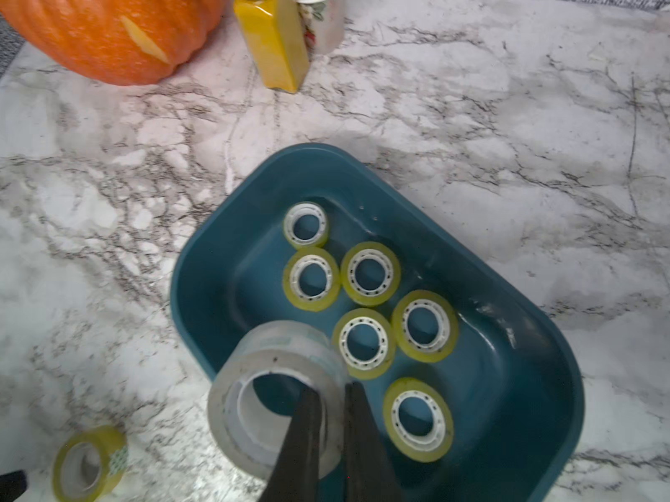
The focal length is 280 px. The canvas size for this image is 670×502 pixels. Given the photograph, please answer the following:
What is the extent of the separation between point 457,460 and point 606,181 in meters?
0.26

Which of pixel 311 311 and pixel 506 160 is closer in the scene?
pixel 311 311

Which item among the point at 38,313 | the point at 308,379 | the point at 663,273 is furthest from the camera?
the point at 38,313

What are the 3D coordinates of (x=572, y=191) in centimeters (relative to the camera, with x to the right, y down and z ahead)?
(21.2, -5.0, 25.3)

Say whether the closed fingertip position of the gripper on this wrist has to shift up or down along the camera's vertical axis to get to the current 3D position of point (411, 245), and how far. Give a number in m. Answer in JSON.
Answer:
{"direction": "up", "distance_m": 0.053}

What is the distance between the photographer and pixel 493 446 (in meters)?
0.20

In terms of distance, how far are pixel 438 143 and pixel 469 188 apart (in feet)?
0.17

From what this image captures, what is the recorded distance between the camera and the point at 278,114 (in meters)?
0.30

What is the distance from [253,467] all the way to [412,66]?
0.35m

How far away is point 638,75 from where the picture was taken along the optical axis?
276mm

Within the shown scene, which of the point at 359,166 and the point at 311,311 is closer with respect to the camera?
the point at 359,166

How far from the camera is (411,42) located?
31.4 centimetres

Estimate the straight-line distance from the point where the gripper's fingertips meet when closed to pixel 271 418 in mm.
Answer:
28

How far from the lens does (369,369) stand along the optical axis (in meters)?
0.21

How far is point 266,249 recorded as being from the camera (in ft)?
0.85

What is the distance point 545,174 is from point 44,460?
49.9cm

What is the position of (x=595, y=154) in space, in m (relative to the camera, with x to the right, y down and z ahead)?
(0.239, -0.082, 0.260)

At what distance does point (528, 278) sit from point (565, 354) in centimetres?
8.9

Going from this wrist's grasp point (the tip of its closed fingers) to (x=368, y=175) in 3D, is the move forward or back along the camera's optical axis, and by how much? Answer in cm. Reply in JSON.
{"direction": "forward", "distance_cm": 10.6}

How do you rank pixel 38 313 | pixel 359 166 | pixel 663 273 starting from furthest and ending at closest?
1. pixel 38 313
2. pixel 663 273
3. pixel 359 166

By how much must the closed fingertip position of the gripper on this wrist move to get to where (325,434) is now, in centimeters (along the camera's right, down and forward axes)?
(-0.3, 0.6, -0.5)

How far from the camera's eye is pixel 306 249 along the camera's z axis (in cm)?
24.3

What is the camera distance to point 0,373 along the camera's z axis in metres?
0.26

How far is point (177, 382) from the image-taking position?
0.24m

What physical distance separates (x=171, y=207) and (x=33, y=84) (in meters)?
0.28

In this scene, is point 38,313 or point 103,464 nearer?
point 103,464

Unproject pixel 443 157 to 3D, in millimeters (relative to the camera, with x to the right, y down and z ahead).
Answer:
(105, -85, 274)
